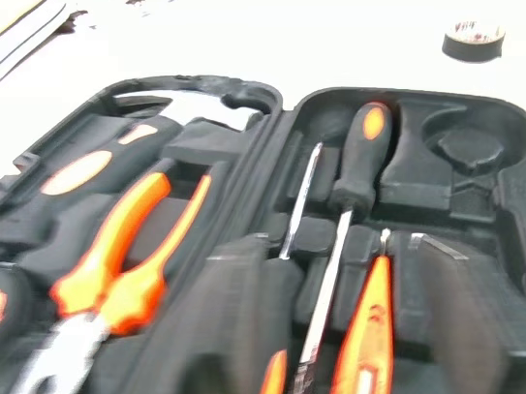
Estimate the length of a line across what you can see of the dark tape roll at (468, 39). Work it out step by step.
Real span ≈ 4.7 cm
Edges: (445, 35), (501, 46)
Span in the image = √((501 − 445)² + (46 − 35)²) = 57 px
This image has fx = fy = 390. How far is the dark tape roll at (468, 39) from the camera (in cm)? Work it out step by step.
Distance = focal length × real span / span in the image = 390 × 4.7 / 57 = 32.2 cm
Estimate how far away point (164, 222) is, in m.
0.187
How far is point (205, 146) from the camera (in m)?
0.221
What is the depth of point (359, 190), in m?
0.187
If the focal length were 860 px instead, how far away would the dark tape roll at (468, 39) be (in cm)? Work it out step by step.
Distance = focal length × real span / span in the image = 860 × 4.7 / 57 = 70.9 cm
